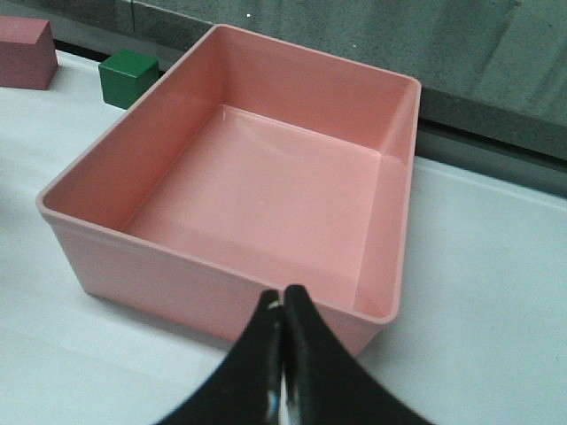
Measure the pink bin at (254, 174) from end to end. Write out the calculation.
Real size ~ 23.8 cm
Opposite edges: (93, 144), (405, 232)
Size in the image = sqrt((405 - 93)**2 + (232 - 144)**2) = 324 px
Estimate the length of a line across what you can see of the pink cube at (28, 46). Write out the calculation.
Real size ~ 8.1 cm
Opposite edges: (28, 18), (28, 88)
Size in the image = 88 - 18 = 70 px
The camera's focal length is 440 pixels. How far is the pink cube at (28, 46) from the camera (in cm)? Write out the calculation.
Depth = focal length * real size / size in the image = 440 * 8.1 / 70 = 50.9 cm
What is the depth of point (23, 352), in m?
0.309
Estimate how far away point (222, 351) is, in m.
0.333
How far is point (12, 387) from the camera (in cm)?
29.2
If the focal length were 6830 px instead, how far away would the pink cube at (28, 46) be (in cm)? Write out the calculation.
Depth = focal length * real size / size in the image = 6830 * 8.1 / 70 = 790.3 cm
